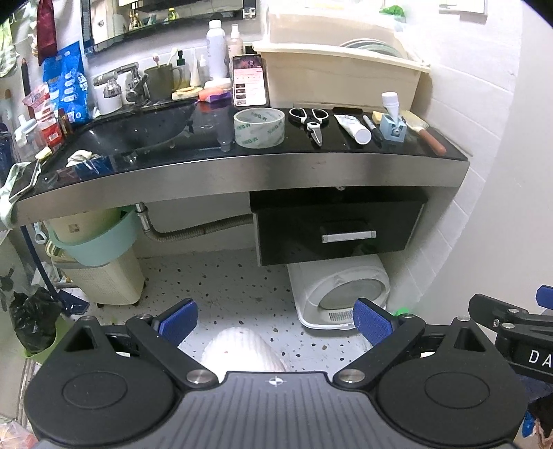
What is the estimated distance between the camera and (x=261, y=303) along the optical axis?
3.432 feet

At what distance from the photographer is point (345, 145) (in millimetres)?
416

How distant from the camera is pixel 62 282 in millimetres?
1029

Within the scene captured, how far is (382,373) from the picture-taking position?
6.4 cm

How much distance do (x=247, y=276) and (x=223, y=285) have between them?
0.115 m

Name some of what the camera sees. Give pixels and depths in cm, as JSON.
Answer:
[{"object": "brush", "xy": [423, 133], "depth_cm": 45.9}, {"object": "phone", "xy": [250, 81], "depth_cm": 51.0}, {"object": "big cream bin", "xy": [342, 78], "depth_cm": 48.4}, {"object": "teal basket", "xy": [95, 242], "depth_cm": 63.2}, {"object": "sink", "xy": [138, 128], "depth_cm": 51.7}, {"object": "counter", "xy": [242, 169], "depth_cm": 40.4}]

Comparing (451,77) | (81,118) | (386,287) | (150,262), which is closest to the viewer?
(451,77)

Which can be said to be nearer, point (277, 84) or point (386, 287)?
point (277, 84)

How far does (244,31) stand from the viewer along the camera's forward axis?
572 mm

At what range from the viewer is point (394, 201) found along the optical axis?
1.963 feet

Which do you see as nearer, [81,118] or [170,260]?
[81,118]

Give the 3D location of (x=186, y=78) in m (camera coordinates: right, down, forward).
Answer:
(-0.270, -0.483, 0.613)

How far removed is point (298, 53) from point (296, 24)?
0.375 feet

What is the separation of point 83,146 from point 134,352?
0.659 meters

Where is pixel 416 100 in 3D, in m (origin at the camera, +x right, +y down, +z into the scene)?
(0.386, -0.397, 0.563)

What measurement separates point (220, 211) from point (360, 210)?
2.113 ft

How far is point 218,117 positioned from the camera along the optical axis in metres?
0.506

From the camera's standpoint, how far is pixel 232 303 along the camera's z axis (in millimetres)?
1046
